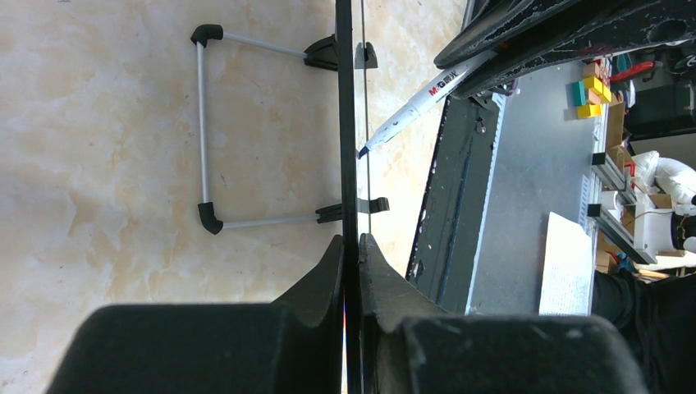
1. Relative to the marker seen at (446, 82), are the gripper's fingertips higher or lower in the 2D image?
In the 2D image, the gripper's fingertips appear lower than the marker seen at (446, 82).
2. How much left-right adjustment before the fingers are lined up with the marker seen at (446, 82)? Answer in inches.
The lateral move that lines the hand up with the marker seen at (446, 82) is 1.7 in right.
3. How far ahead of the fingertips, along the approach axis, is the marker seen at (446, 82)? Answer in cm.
The along-axis distance from the fingertips to the marker seen at (446, 82) works out to 6.4 cm.
